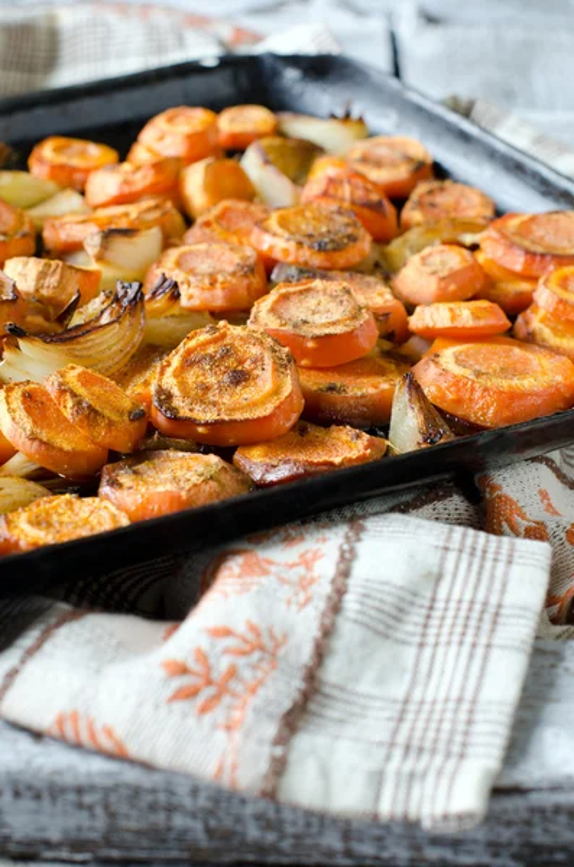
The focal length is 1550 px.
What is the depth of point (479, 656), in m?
0.334
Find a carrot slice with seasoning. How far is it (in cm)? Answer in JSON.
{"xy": [227, 387], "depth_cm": 37.9}
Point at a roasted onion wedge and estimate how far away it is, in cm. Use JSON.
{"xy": [415, 419], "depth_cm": 37.6}
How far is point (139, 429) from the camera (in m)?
0.373
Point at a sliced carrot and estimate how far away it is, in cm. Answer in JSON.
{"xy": [307, 453], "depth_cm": 37.2}
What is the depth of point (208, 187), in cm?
49.5
